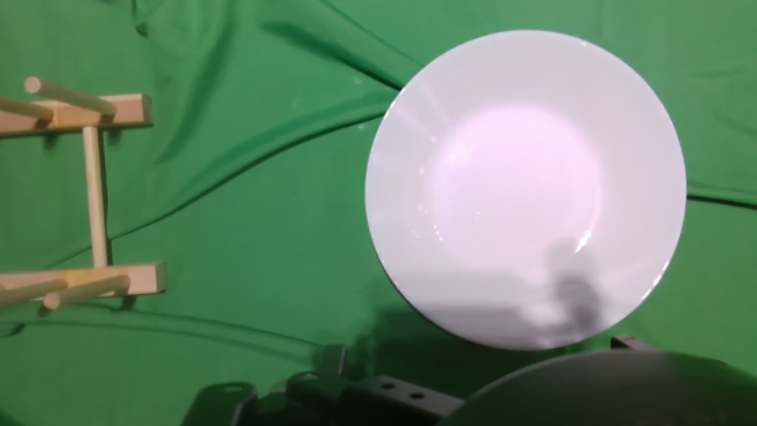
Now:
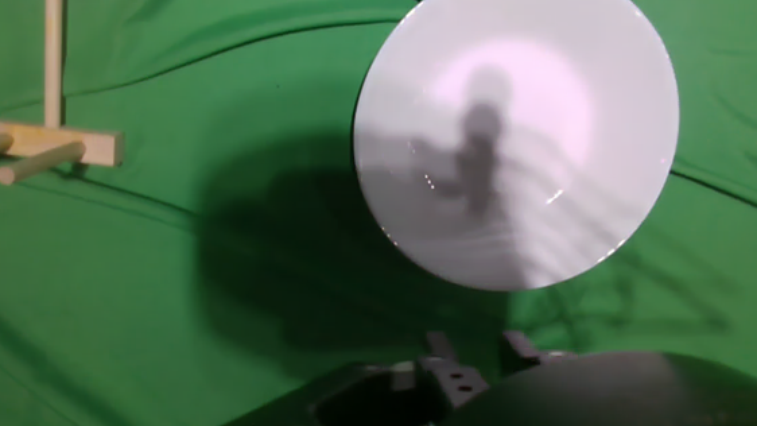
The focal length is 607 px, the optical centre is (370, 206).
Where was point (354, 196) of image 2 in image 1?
[383, 281]
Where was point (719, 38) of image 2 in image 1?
[701, 65]
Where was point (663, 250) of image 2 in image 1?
[712, 281]
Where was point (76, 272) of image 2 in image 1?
[134, 404]
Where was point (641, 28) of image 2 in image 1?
[615, 70]
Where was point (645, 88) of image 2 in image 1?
[637, 123]
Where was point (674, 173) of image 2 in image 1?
[693, 198]
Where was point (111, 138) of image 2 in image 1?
[151, 267]
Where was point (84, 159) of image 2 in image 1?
[130, 291]
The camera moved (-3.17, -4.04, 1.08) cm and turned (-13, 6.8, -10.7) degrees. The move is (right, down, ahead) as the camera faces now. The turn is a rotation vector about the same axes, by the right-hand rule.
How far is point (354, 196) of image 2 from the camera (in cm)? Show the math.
Match in image 1: (383, 281)
Lens distortion: small
Corrected for the turn = (383, 281) rotated by (13, -6.8, 10.7) degrees = (310, 138)
Shift in y = 138 - 196 = -58 px
Pixels from centre = 138 - 206 = -68 px
Depth = (focal length × move down - pixels from centre × move ahead) / shift = (607 × (-4.04) - (-68) × 1.08) / (-58) = (-2452.28 - (-73.44)) / (-58) = -2378.84 / (-58) = 41.0 cm
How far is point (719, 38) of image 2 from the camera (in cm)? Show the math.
Match in image 1: (701, 65)
Lens distortion: small
Corrected for the turn = (701, 65) rotated by (13, -6.8, 10.7) degrees = (665, -16)
Shift in x = 665 - 719 = -54 px
Pixels from centre = 665 - 370 = 295 px
Depth = (focal length × move right - pixels from centre × move ahead) / shift = (607 × (-3.17) - 295 × 1.08) / (-54) = (-1924.19 - 318.6) / (-54) = -2242.79 / (-54) = 41.5 cm
